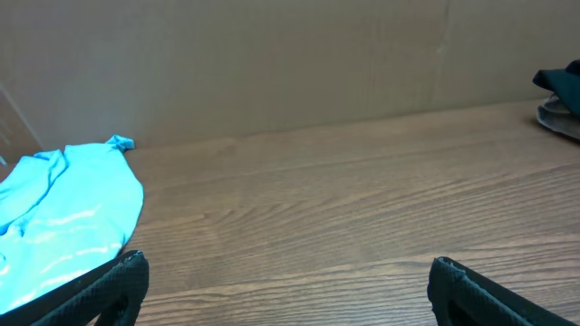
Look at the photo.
Question: Could you estimate how far the spot at pixel (424, 274) is from the camera?
Answer: 28.6 cm

Question: What's the camera depth reading for the spot at pixel (415, 15)?
Answer: 53.9 cm

Question: Estimate the distance from the camera to the spot at pixel (479, 177).
Answer: 41.7 cm

Question: At what distance from the camera does the spot at pixel (265, 88) appear?
Answer: 57.1 cm

Question: ok so the spot at pixel (414, 85) and the spot at pixel (503, 168), which one is further away from the camera in this shot
Answer: The spot at pixel (414, 85)

Question: What is the distance between the camera and the spot at pixel (105, 159)?
Answer: 53.2 cm

Question: What distance is there between the spot at pixel (415, 15) and the spot at pixel (265, 88)?
Answer: 30.9 cm

